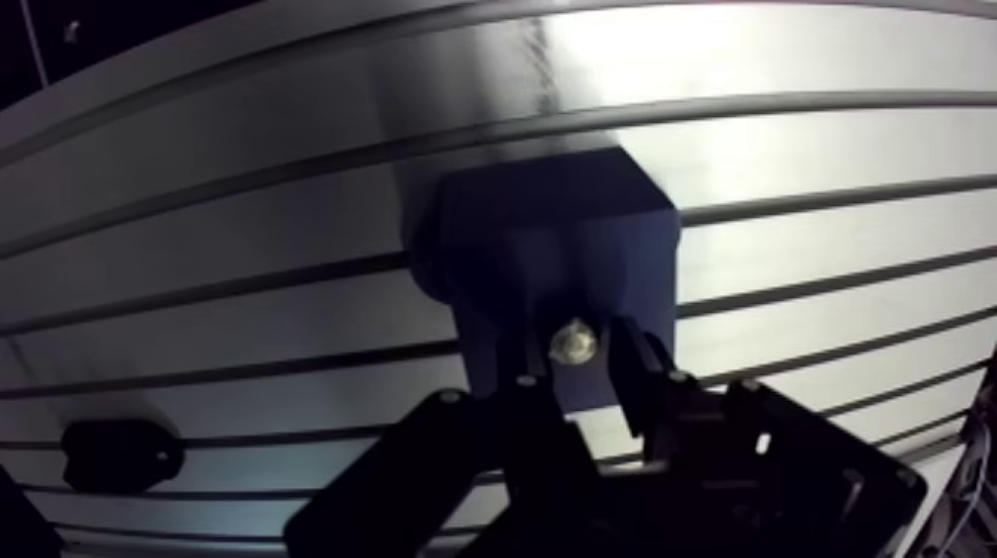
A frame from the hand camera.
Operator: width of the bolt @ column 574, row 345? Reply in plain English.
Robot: In reality, the bolt @ column 574, row 345 is 0.016 metres wide.
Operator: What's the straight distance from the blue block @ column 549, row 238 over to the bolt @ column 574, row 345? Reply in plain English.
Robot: The bolt @ column 574, row 345 lies at a distance from the blue block @ column 549, row 238 of about 0.035 metres.
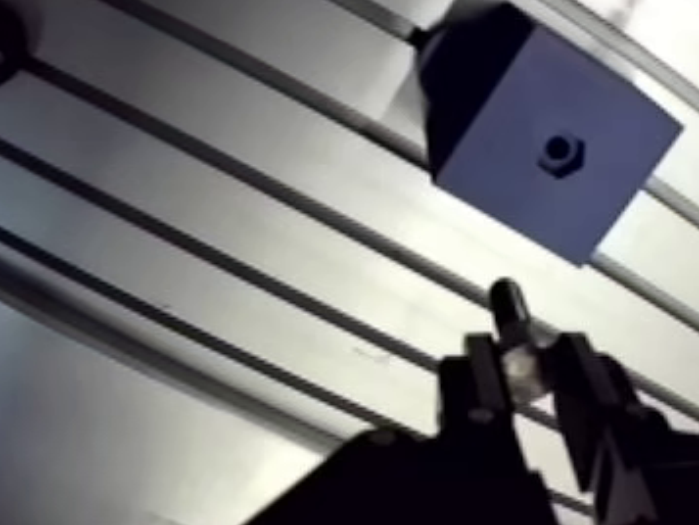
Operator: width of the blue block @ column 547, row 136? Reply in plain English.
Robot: In reality, the blue block @ column 547, row 136 is 0.076 metres wide.
